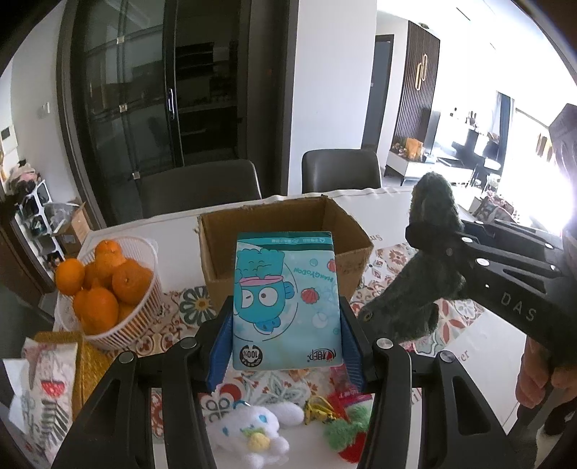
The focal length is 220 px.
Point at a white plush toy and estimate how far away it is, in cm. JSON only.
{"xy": [247, 432], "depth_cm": 18.5}
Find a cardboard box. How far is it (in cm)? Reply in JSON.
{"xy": [309, 214], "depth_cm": 40.1}
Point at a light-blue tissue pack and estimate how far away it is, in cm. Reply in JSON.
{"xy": [287, 313], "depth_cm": 9.7}
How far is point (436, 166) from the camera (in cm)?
238.7
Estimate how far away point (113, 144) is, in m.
1.029
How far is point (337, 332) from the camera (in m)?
0.094
